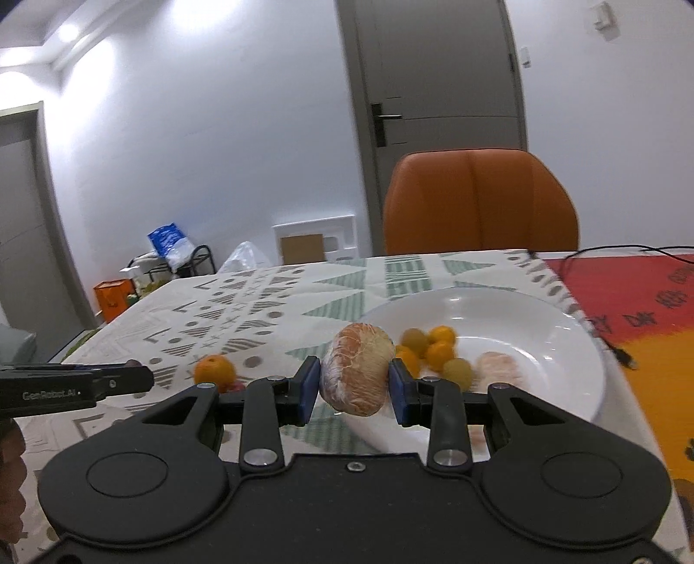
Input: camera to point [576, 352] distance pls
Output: In camera coordinates, point [576, 352] has a depth of 20.3 centimeters.
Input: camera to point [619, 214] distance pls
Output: In camera coordinates, point [619, 214] has a depth of 77.0 centimeters.
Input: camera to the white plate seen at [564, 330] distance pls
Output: In camera coordinates, the white plate seen at [564, 330] has a depth of 22.6 centimeters.
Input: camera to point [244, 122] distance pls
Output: In camera coordinates, point [244, 122] has a depth of 155.6 centimeters.
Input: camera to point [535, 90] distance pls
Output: In camera coordinates, point [535, 90] has a depth of 115.8 centimeters.
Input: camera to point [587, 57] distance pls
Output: In camera coordinates, point [587, 57] has a depth of 66.4 centimeters.
